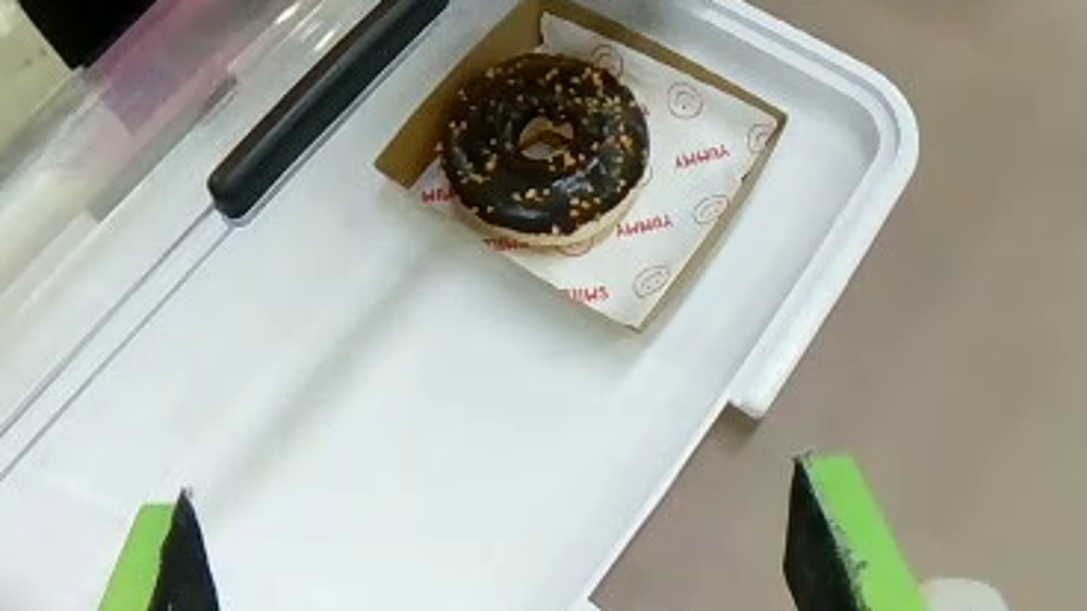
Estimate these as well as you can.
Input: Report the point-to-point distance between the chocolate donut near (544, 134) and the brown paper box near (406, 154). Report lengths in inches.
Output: 2.5
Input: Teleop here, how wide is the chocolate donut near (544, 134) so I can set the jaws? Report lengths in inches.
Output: 3.7
